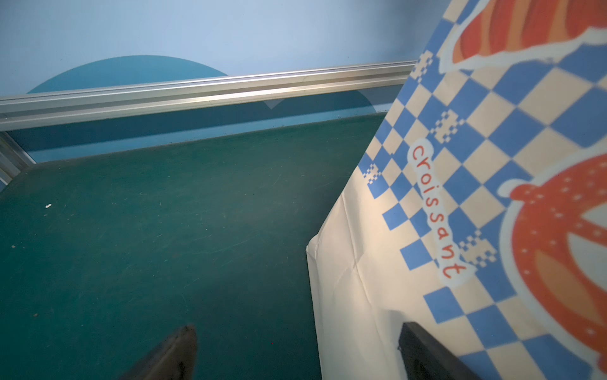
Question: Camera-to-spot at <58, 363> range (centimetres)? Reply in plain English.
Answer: 15.8 centimeters, roughly.

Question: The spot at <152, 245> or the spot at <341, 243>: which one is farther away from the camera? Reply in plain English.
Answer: The spot at <152, 245> is farther.

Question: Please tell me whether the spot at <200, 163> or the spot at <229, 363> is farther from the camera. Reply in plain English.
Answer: The spot at <200, 163> is farther.

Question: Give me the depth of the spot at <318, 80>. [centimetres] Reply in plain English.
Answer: 34.4 centimeters or so.

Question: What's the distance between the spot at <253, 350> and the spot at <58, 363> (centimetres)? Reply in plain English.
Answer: Somewhere around 14.5 centimeters.

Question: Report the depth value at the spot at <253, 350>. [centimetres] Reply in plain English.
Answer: 16.4 centimeters.

